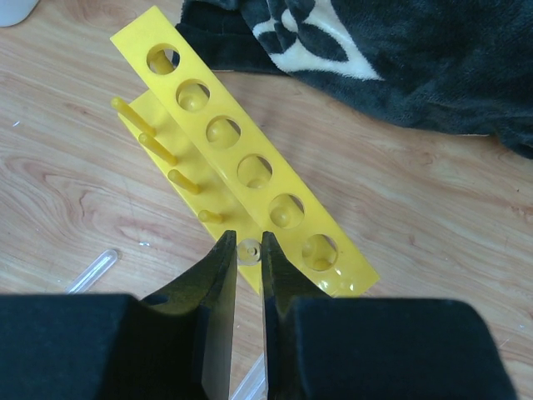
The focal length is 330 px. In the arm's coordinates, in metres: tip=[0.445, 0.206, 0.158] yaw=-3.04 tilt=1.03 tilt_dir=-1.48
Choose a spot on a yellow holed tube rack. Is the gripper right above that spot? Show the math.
Yellow holed tube rack: at (213, 154)
Where the gripper would land: (253, 245)
Offset right in the picture ≈ -0.024 m
Offset up in the picture ≈ 0.054 m
Picture right, in the arm's axes = (cos(yaw), sin(yaw)) = (cos(-3.04), sin(-3.04)) = (-0.995, -0.101)
Picture up, in the arm's axes = (-sin(yaw), cos(yaw)) = (0.101, -0.995)
Move = offset right × picture right + offset up × picture up = -0.024 × (-0.995, -0.101) + 0.054 × (0.101, -0.995) = (0.029, -0.051) m
Goal = tip + move = (0.445, 0.206) + (0.029, -0.051) = (0.474, 0.155) m
Length of the move = √(0.029² + (-0.051)²) = 0.059 m
Lined up (within 0.02 m)? 0.059 ≥ 0.02, so no
